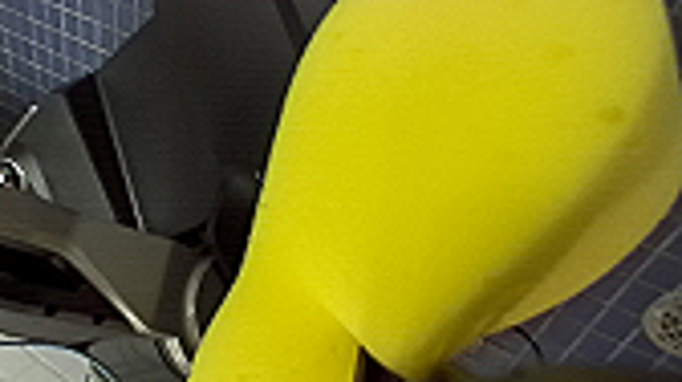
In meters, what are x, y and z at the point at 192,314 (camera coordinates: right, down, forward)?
(-0.111, 0.097, 0.283)

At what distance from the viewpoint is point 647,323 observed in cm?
53.3

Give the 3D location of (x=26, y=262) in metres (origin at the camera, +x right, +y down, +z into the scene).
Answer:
(-0.218, 0.049, 0.251)

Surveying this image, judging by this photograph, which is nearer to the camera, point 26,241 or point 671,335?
point 26,241

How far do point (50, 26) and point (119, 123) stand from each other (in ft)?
1.900

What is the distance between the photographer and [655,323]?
52.9cm

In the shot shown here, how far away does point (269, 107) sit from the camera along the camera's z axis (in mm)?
292

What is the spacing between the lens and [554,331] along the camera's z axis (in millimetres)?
591

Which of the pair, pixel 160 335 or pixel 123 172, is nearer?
pixel 160 335

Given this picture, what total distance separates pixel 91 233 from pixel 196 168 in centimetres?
13.8

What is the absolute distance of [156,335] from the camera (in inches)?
10.76

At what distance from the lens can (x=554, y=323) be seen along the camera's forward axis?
0.587m

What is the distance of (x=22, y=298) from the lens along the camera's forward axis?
239mm

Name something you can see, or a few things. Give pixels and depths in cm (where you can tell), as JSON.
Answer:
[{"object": "blue tiled floor", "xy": [62, 42], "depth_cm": 79.1}, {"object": "sponge", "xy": [456, 172]}]

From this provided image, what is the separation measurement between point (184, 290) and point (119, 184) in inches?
9.20

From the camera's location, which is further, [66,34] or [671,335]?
[66,34]

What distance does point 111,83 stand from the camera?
1.452 feet

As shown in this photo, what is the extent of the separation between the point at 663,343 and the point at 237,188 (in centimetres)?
66.9
